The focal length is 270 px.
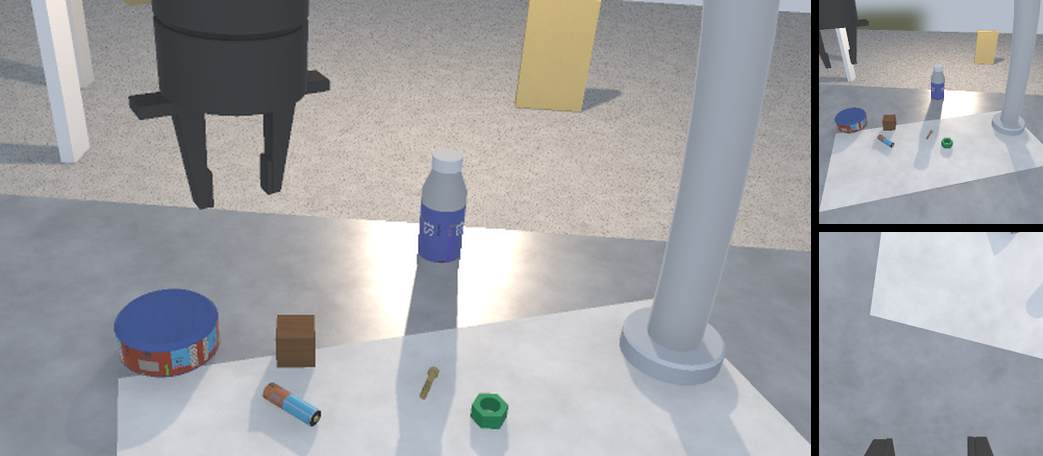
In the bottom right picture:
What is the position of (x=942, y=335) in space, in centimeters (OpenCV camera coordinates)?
(1.6, -1.1, 35.9)

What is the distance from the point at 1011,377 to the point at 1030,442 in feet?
0.429

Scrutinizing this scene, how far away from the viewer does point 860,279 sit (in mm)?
339

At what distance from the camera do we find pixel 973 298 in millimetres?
334

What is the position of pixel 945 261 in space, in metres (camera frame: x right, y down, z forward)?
(0.017, -0.097, 0.320)

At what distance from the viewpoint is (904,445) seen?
0.443m

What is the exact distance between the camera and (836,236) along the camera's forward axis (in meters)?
0.322

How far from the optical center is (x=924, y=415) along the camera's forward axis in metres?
0.415

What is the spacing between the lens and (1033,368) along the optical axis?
0.367 m

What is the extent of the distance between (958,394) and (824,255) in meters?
0.251

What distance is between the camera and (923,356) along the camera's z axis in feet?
1.228

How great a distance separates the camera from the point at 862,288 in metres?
0.343

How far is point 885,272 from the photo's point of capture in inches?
13.06

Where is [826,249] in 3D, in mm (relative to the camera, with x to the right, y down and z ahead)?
(-120, -110, 328)
